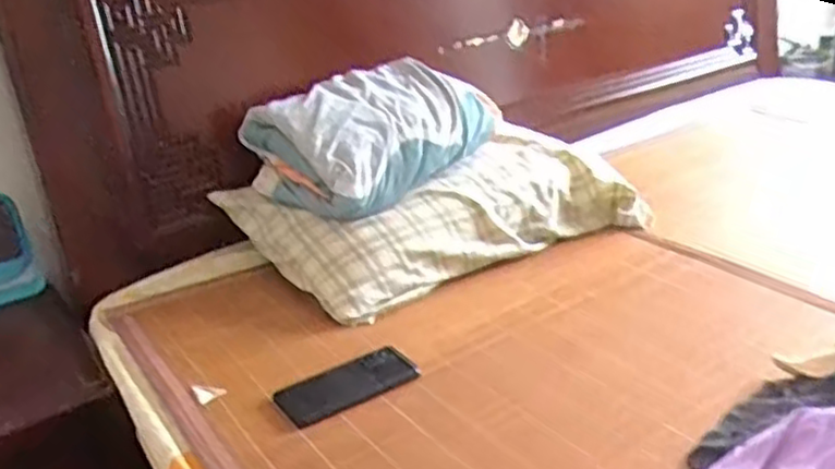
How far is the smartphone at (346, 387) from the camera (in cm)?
92.0
